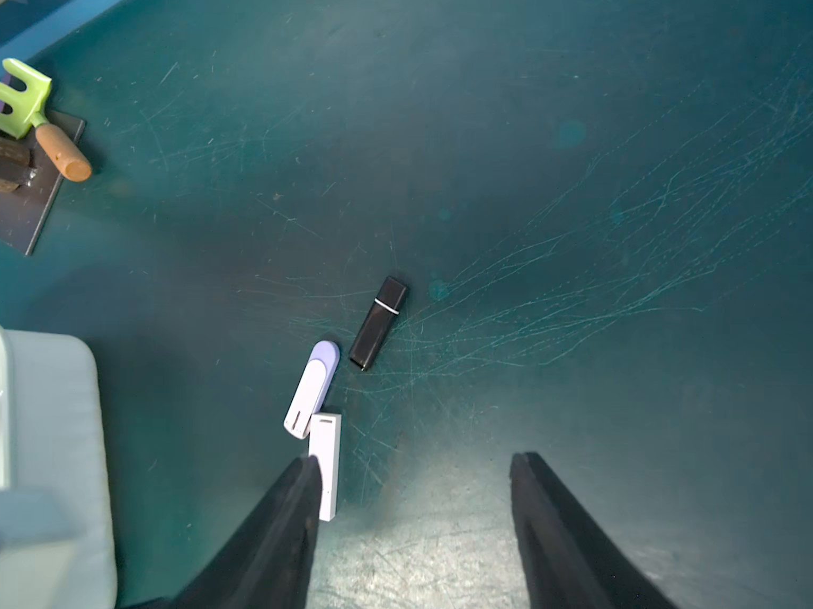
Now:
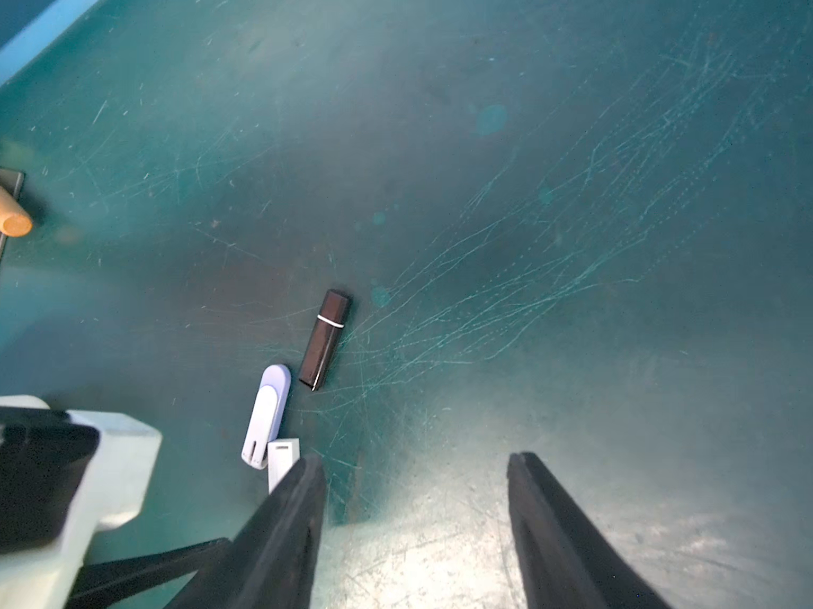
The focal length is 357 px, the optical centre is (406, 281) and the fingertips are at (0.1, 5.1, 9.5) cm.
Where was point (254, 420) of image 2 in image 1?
[300, 391]
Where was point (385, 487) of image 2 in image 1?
[424, 473]
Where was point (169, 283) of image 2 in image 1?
[224, 248]
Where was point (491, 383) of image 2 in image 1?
[541, 388]
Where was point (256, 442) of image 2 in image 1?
[300, 412]
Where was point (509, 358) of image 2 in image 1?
[563, 367]
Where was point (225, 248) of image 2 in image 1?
[284, 221]
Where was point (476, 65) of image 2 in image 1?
[560, 81]
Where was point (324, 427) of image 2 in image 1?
[369, 407]
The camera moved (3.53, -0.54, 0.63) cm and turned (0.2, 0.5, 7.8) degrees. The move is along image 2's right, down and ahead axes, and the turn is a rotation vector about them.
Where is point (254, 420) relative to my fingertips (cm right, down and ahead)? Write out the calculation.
Match in image 1: (300, 391)
Lens distortion: small
Corrected for the turn = (300, 391) rotated by (-0.2, -0.5, -7.8) degrees = (313, 406)
Shift in x = 313 - 254 = 59 px
Pixels from centre = 313 - 406 = -93 px
Depth = (focal length × move right - pixels from centre × move ahead) / shift = (357 × 3.53 - (-93) × 0.63) / 59 = (1260.21 - (-58.59)) / 59 = 1318.8 / 59 = 22.4 cm
Right of the camera ≈ -9.6 cm
Down from the camera ≈ 8.2 cm
From the fingertips = (right, down, depth) - fingertips = (-9.6, 8.2, 22.4) - (0.1, 5.1, 9.5) = (-9.7, 3.1, 12.9) cm
Between the fingers? no
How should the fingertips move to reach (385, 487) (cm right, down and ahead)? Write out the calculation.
Match in image 1: (424, 473)
Lens distortion: small
Corrected for the turn = (424, 473) rotated by (-0.2, -0.5, -7.8) degrees = (447, 470)
Shift in x = 447 - 385 = 62 px
Pixels from centre = 447 - 406 = 41 px
Depth = (focal length × move right - pixels from centre × move ahead) / shift = (357 × 3.53 - 41 × 0.63) / 62 = (1260.21 - 25.83) / 62 = 1234.38 / 62 = 19.9 cm
Right of the camera ≈ -1.2 cm
Down from the camera ≈ 10.8 cm
From the fingertips = (right, down, depth) - fingertips = (-1.2, 10.8, 19.9) - (0.1, 5.1, 9.5) = (-1.3, 5.7, 10.4) cm
Between the fingers? no
